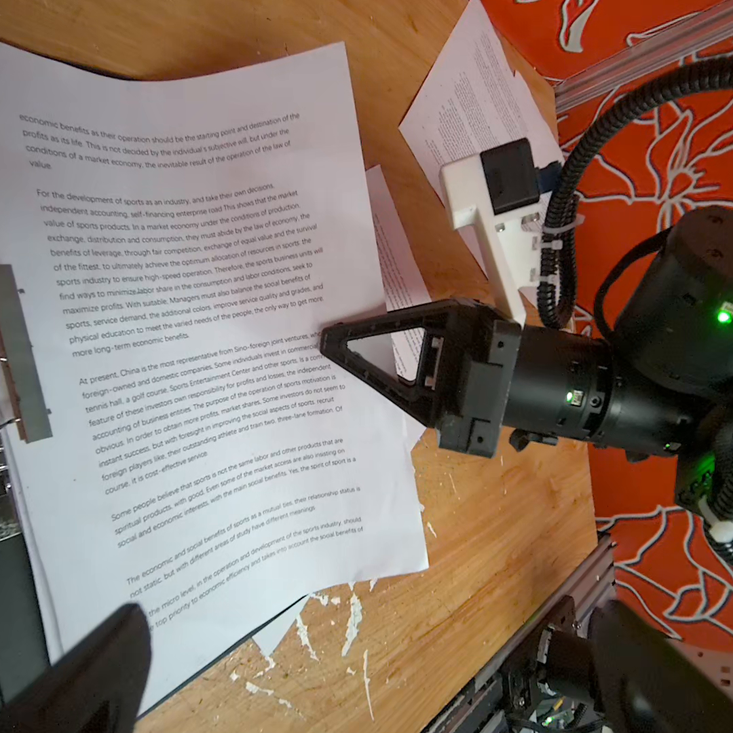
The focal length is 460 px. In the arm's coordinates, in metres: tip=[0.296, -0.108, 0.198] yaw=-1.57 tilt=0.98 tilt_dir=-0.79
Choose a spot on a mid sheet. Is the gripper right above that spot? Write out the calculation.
Mid sheet: pixel (216, 491)
Spot straight below the gripper: (84, 525)
Error right in the picture ≈ 0.068 m
Error up in the picture ≈ 0.011 m
Picture right, in the arm's axes = (cos(yaw), sin(yaw)) = (cos(-1.57), sin(-1.57)) = (0.001, -1.000)
Picture up, in the arm's axes = (-sin(yaw), cos(yaw)) = (1.000, 0.001)
Move = error right × picture right + error up × picture up = 0.068 × (0.001, -1.000) + 0.011 × (1.000, 0.001) = (0.011, -0.068) m
Target = tip + move = (0.296, -0.108) + (0.011, -0.068) = (0.307, -0.176) m
Distance to move = √(0.011² + (-0.068)²) = 0.069 m
Lined up (within 0.02 m)? 0.069 ≥ 0.02, so no
